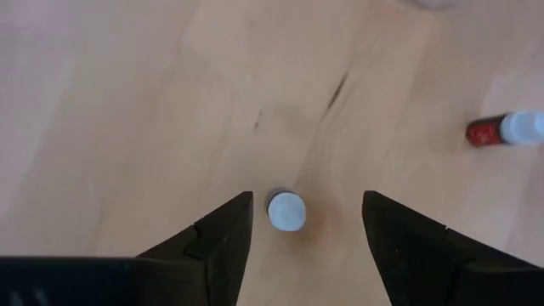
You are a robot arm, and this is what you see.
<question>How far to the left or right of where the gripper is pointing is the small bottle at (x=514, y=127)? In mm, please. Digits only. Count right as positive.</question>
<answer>+126</answer>
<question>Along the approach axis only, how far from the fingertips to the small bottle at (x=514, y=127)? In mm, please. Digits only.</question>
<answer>55</answer>
